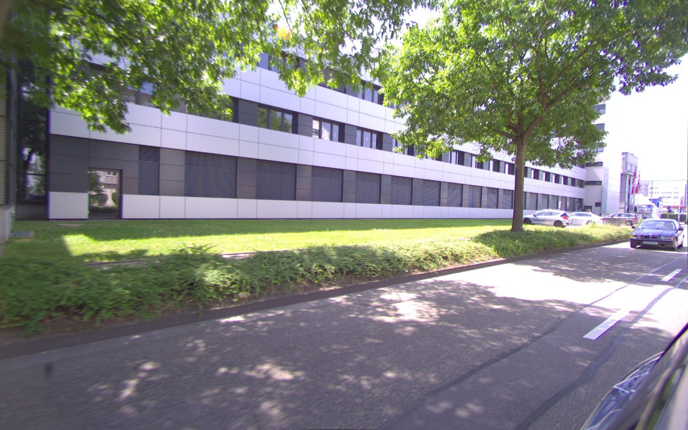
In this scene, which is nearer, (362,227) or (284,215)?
(362,227)

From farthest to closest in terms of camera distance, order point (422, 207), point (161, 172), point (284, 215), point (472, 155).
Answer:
1. point (472, 155)
2. point (422, 207)
3. point (284, 215)
4. point (161, 172)

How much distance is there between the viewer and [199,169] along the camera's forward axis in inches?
724

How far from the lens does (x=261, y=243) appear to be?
11.1m

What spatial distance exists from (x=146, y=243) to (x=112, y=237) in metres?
1.43

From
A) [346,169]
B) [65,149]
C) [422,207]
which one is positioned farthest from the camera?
[422,207]

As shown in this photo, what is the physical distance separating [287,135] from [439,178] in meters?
16.3

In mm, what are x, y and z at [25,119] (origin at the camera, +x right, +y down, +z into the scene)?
(-13184, -3713, 14942)

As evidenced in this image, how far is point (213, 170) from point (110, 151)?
472 centimetres

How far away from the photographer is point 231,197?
19598 mm

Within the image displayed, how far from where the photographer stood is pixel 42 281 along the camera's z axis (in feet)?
13.6

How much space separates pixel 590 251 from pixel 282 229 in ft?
40.6

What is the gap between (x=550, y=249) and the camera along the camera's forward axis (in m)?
13.0

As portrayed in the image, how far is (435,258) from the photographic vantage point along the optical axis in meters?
8.64

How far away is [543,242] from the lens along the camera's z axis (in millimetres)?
12627

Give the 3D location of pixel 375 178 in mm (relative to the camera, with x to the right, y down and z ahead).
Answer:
(2766, -2373, 27136)

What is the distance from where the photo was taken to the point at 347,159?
24.8 metres

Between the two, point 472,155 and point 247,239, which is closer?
point 247,239

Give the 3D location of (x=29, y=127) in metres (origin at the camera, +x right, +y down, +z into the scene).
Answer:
(-13.12, -3.42, 15.06)

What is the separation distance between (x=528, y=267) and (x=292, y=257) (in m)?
6.64

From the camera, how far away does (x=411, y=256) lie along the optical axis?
8100mm

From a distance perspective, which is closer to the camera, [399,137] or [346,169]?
[399,137]

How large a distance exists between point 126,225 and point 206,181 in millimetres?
5421
